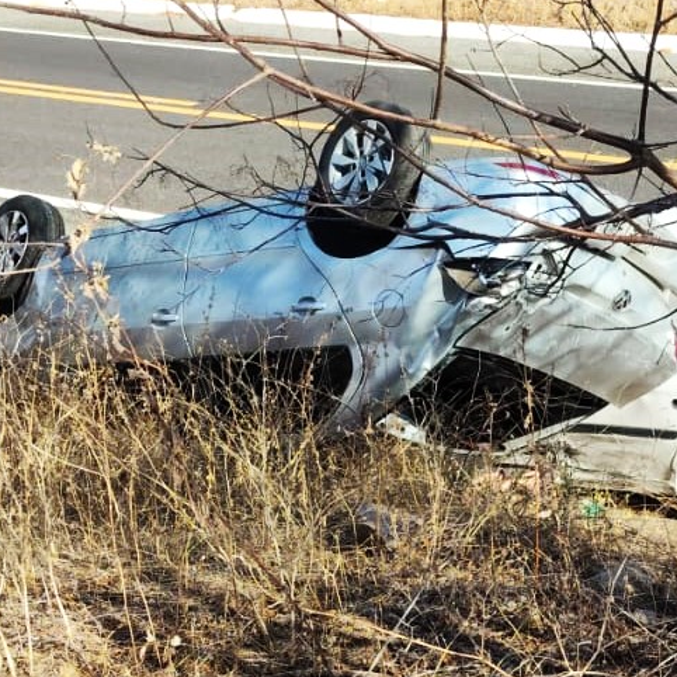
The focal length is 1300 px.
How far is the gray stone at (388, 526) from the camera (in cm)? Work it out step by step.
Edges: (355, 510), (417, 533)
Real size ≈ 23.9 cm
Apparent size = √((417 − 355)² + (533 − 510)²) = 66 px
Depth = focal length × real size / apparent size = 1300 × 23.9 / 66 = 470.8 cm
